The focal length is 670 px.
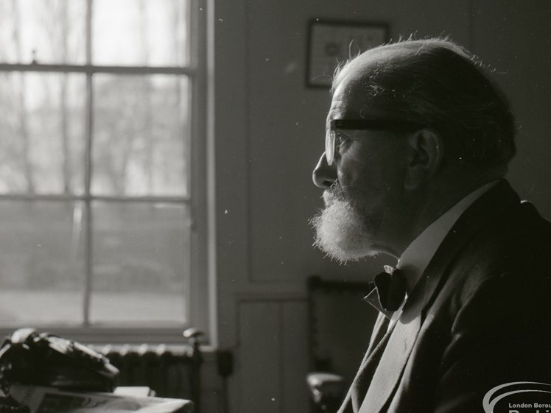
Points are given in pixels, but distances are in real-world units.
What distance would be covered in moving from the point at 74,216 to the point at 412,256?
162 cm

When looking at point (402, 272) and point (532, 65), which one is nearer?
point (402, 272)

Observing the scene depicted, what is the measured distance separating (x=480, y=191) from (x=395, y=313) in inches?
9.2

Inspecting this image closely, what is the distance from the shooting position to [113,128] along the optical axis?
2396 millimetres

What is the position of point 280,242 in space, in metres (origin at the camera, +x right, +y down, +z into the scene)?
(0.02, 0.12, 2.15)

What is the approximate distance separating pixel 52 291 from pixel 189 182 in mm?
602

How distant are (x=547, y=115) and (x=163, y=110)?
1.29m

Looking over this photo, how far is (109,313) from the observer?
92.9 inches

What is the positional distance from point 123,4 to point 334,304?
132 cm

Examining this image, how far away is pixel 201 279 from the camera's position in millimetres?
2336

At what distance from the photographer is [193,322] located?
2.33 meters

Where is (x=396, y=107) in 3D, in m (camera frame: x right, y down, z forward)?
(0.18, -0.15, 0.98)

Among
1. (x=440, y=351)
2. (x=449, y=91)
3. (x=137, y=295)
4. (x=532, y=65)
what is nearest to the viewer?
(x=440, y=351)

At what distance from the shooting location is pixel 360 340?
82.4 inches

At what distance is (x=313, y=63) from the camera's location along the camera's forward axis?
2112mm

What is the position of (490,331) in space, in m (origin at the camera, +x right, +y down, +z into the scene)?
(0.23, 0.14, 0.72)

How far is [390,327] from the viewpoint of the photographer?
41.3 inches

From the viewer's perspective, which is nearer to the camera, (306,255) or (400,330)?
(400,330)

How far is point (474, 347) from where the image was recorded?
2.39 feet

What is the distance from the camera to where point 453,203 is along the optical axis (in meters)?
0.99

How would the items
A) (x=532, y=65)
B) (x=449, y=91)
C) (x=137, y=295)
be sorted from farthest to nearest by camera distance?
(x=137, y=295), (x=532, y=65), (x=449, y=91)

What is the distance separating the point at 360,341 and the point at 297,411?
311mm
